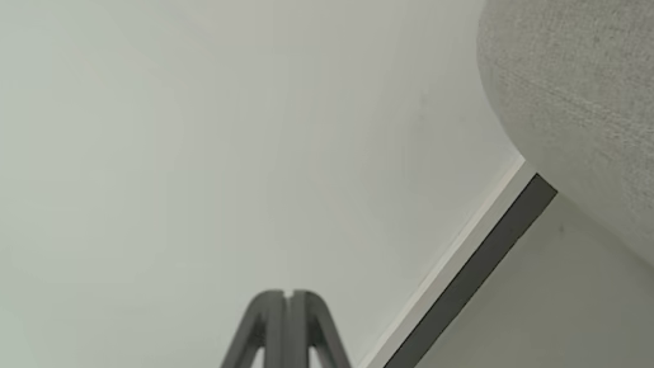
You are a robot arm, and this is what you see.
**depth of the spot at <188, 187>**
about 680 mm

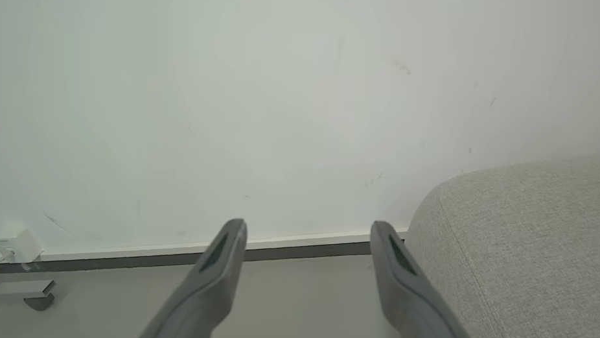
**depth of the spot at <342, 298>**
about 679 mm

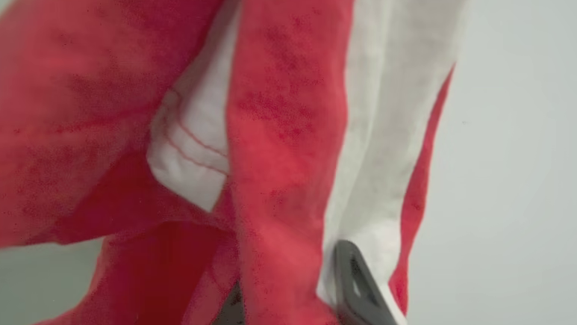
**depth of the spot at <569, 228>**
about 461 mm

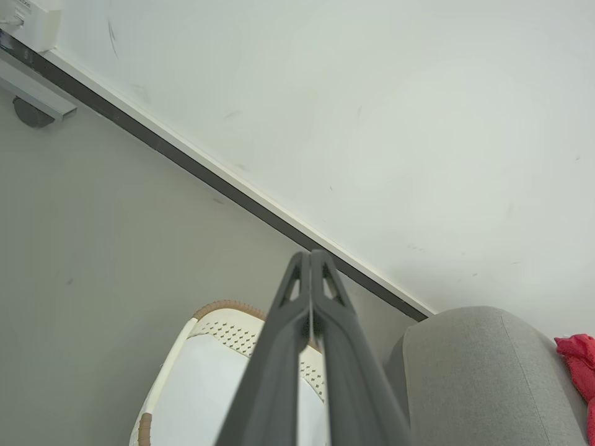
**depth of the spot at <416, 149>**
about 661 mm

